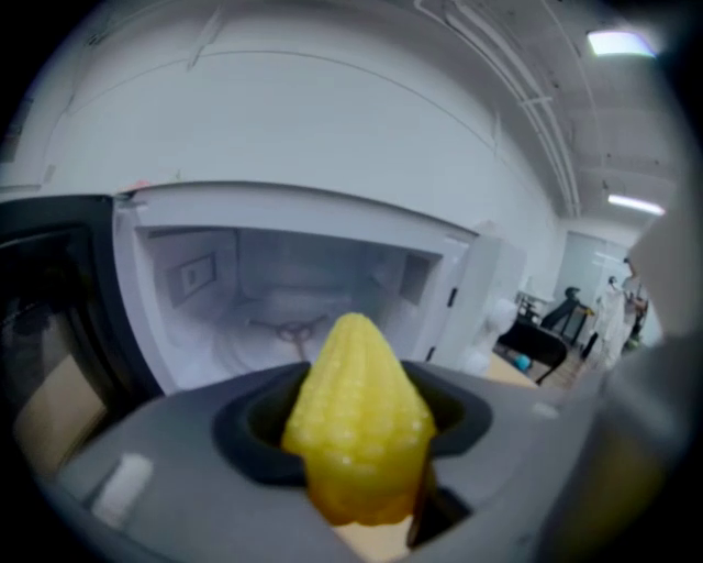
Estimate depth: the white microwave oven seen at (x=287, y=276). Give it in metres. 0.380 m.
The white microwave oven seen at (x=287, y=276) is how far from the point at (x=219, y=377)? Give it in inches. 10.3 in.
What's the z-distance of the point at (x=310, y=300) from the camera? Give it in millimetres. 391 mm.
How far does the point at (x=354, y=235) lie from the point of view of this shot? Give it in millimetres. 120 mm.
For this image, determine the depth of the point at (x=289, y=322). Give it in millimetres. 297 mm.
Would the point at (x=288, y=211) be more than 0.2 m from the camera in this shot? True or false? False.
